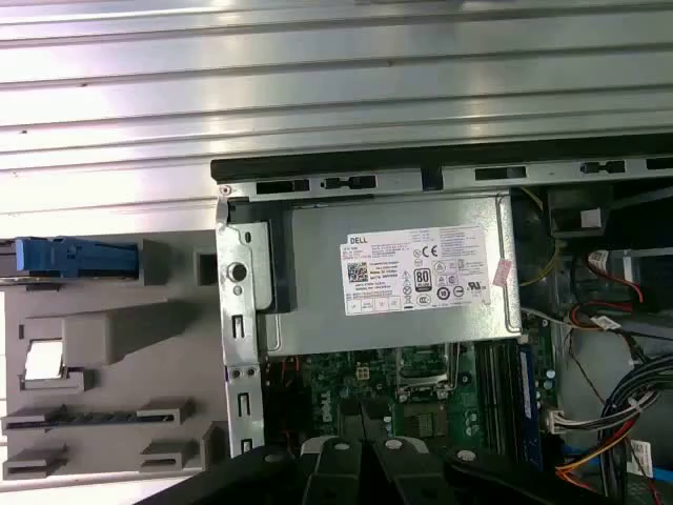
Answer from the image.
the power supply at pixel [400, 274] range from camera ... 22 centimeters
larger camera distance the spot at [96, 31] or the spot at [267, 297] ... the spot at [96, 31]
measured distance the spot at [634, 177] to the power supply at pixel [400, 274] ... 13 centimeters
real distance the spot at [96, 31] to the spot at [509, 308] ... 43 centimeters
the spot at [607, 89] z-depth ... 39 centimeters
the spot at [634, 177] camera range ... 22 centimeters
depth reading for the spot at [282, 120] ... 38 centimeters
